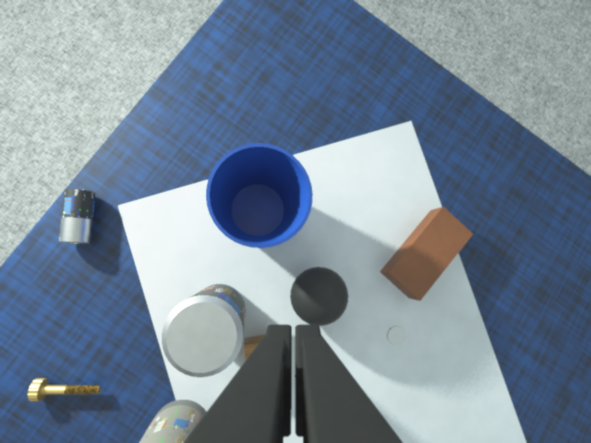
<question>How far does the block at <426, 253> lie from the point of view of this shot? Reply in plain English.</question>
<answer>Seen from the camera, the block at <426, 253> lies at a depth of 37.4 centimetres.</answer>
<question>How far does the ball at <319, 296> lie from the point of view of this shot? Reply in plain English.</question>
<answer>Seen from the camera, the ball at <319, 296> lies at a depth of 32.6 centimetres.</answer>
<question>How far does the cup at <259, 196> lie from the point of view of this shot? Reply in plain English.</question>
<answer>Seen from the camera, the cup at <259, 196> lies at a depth of 38.2 centimetres.</answer>
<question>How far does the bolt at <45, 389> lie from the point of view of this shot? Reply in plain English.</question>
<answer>Seen from the camera, the bolt at <45, 389> lies at a depth of 33.0 centimetres.</answer>
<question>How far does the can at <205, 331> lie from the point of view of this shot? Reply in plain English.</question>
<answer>Seen from the camera, the can at <205, 331> lies at a depth of 23.7 centimetres.</answer>
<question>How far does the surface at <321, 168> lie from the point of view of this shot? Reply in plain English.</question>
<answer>Seen from the camera, the surface at <321, 168> lies at a depth of 39.8 centimetres.</answer>
